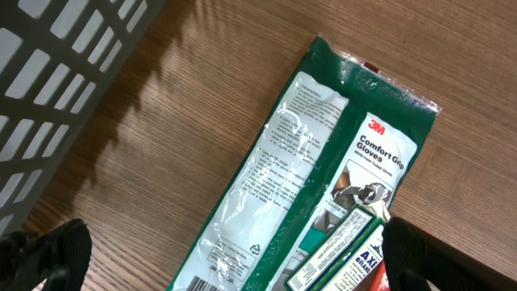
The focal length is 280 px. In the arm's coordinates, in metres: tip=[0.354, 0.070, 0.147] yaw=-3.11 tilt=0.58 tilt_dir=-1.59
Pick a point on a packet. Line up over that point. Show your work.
Packet: at (259, 220)
Spot straight below the gripper: (231, 196)
Error right in the image ≈ 0.023 m
Error up in the image ≈ -0.020 m
Image right, in the arm's axes = (cos(yaw), sin(yaw)) = (cos(-3.11), sin(-3.11)) = (-1.000, -0.032)
Image up, in the arm's axes = (-sin(yaw), cos(yaw)) = (0.032, -1.000)
Move = error right × image right + error up × image up = 0.023 × (-1.000, -0.032) + (-0.020) × (0.032, -1.000) = (-0.024, 0.019) m
Target = tip + move = (0.354, 0.070) + (-0.024, 0.019) = (0.330, 0.089) m
Length of the move = √((-0.024)² + 0.019²) = 0.031 m
Lined up before the move (within 0.02 m)? 0.031 ≥ 0.02, so no
